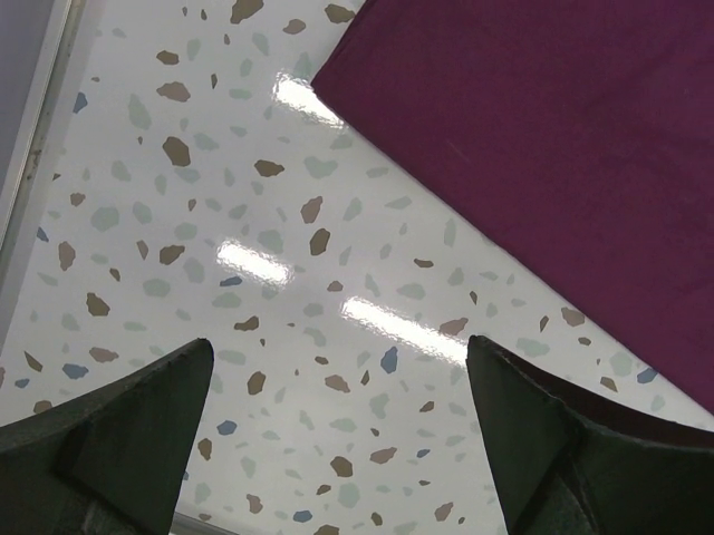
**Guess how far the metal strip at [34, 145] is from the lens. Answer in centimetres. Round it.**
29 cm.

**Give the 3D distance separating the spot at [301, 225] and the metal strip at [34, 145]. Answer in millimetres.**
189 mm.

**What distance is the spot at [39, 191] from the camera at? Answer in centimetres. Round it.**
30 cm.

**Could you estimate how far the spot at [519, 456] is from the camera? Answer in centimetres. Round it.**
10 cm.

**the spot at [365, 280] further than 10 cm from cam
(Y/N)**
Y.

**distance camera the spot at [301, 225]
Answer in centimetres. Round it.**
30 cm.

